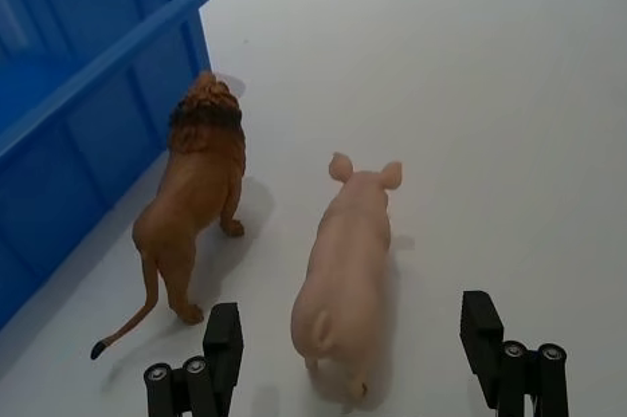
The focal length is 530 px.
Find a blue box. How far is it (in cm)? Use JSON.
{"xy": [53, 62], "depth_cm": 36.5}
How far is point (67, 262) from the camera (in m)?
0.247
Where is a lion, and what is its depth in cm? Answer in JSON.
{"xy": [202, 180], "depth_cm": 21.2}
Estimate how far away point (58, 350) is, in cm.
21.6
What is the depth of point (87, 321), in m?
0.226
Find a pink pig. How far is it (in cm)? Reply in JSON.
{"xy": [336, 317], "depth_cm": 17.4}
